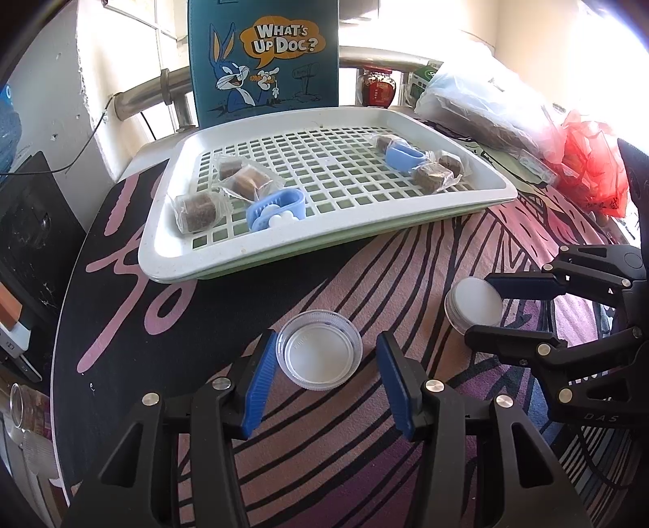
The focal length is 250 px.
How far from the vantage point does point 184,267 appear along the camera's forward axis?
11.1cm

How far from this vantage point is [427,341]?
0.127 meters

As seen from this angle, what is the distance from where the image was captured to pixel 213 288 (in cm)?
14.7

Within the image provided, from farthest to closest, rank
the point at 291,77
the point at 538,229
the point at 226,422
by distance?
1. the point at 291,77
2. the point at 538,229
3. the point at 226,422

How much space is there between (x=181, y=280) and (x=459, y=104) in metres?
0.509

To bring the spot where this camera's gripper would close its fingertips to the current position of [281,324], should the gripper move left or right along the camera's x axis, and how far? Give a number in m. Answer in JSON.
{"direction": "left", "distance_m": 0.024}

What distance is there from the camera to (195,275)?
0.113m

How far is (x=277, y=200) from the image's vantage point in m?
0.158

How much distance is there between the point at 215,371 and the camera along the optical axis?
0.375ft

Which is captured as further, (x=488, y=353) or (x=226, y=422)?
(x=488, y=353)

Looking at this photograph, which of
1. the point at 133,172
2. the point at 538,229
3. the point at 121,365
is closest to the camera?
the point at 121,365

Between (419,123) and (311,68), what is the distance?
22.3cm

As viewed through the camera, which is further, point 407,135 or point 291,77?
point 291,77

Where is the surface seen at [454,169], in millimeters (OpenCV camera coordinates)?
(131, -106, 216)

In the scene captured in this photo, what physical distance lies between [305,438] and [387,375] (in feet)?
0.158

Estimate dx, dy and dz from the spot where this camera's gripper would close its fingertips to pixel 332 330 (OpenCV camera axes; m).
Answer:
(0.004, -0.005, -0.004)

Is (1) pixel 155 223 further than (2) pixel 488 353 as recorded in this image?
Yes

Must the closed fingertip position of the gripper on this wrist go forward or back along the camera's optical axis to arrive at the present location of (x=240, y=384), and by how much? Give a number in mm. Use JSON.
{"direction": "back", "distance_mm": 53}

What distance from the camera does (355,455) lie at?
9.0 cm

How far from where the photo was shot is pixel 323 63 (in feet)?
1.058

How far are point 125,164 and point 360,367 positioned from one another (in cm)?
52.2

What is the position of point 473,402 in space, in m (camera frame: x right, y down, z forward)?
(0.052, 0.046, 0.069)

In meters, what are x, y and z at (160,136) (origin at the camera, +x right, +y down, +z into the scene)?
(-0.439, -0.359, 0.477)

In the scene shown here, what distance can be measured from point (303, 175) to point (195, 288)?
0.136 metres

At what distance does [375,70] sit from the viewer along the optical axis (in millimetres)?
398

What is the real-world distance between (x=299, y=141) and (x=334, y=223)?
0.197m

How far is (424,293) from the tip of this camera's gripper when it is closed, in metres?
0.068
